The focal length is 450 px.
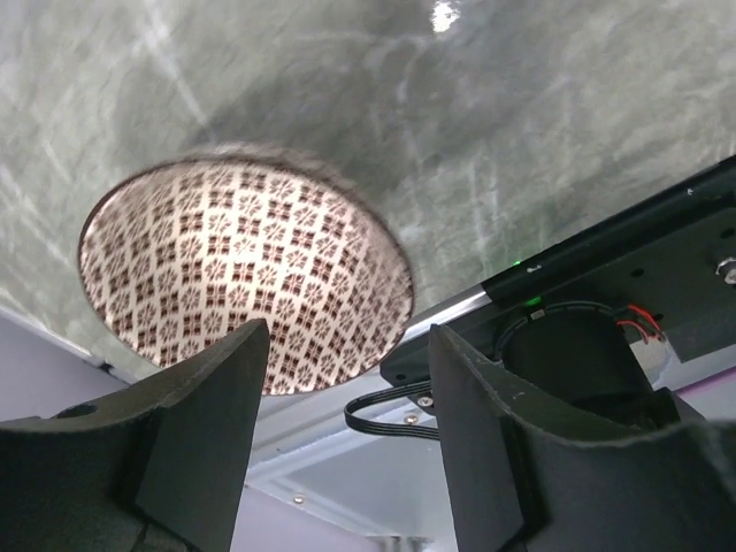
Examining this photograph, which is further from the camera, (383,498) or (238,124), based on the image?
(383,498)

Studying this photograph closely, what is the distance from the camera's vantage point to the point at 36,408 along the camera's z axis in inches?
11.42

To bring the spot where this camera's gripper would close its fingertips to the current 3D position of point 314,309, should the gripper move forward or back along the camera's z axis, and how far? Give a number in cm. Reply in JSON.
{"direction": "forward", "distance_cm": 6.4}

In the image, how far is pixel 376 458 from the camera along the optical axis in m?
0.37

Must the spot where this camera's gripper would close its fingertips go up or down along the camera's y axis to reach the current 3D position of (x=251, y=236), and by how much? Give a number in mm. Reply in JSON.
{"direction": "up", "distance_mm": 37}

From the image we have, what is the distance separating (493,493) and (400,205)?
148 millimetres

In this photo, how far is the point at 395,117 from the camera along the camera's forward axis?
7.05 inches

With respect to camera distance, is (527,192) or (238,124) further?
(527,192)

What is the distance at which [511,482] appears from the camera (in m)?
0.07

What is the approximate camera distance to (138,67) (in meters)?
0.17

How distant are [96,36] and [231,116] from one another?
5.2cm

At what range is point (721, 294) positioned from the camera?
23.2 centimetres

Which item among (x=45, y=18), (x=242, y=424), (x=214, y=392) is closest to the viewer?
(x=214, y=392)

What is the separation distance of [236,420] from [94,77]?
142mm

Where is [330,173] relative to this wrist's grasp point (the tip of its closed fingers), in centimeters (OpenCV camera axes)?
(-1.0, -6.4, 4.6)

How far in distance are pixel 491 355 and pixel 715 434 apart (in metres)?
0.23

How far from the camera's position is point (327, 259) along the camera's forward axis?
0.21m

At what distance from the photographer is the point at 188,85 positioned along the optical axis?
0.557ft

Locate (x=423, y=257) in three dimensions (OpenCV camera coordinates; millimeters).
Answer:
(29, -11, 227)

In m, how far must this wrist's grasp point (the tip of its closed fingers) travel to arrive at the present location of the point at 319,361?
0.06

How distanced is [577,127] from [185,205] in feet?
0.53

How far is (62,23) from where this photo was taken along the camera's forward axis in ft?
0.51

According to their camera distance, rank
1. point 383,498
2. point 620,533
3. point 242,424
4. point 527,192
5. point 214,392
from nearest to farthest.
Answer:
point 620,533
point 214,392
point 242,424
point 527,192
point 383,498

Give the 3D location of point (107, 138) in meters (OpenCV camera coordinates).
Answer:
(-0.107, -0.058, 0.184)

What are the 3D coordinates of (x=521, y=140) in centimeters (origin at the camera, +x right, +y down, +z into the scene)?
(6.4, -5.7, 18.6)

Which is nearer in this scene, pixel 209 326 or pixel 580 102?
pixel 580 102

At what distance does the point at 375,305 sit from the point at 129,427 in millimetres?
130
